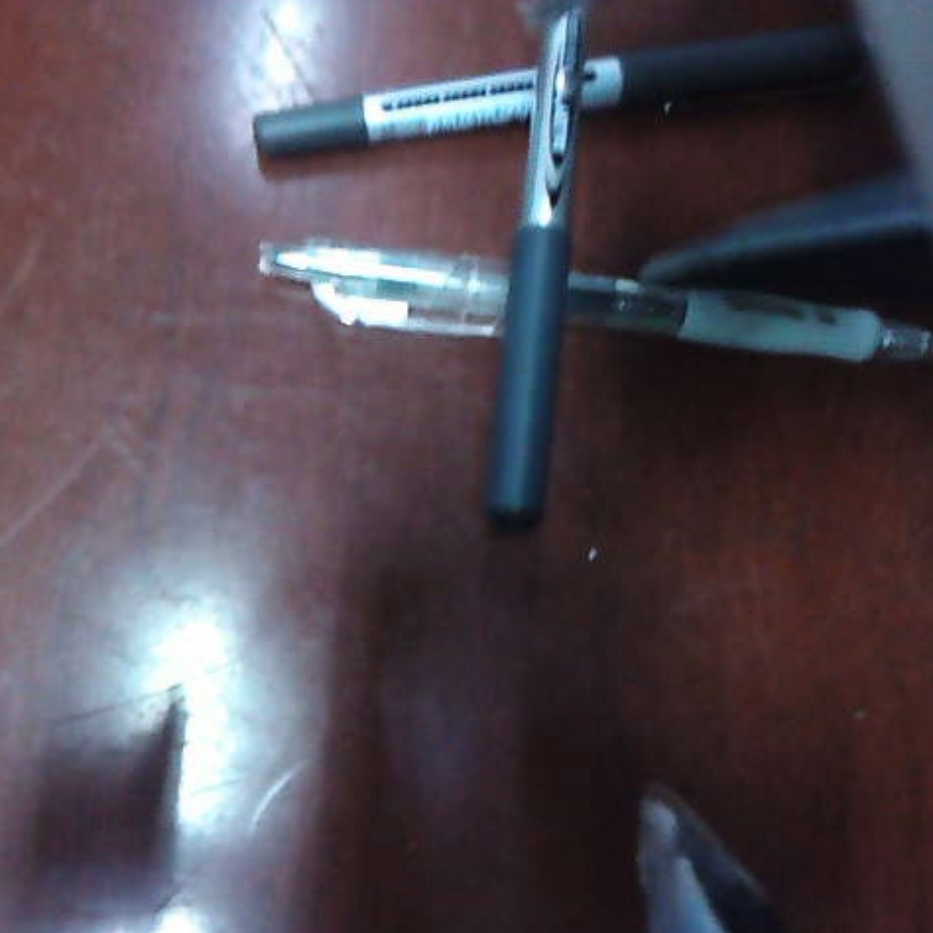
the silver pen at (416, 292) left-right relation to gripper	right
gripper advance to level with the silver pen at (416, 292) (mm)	114
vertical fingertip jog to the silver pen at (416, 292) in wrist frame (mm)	up 23
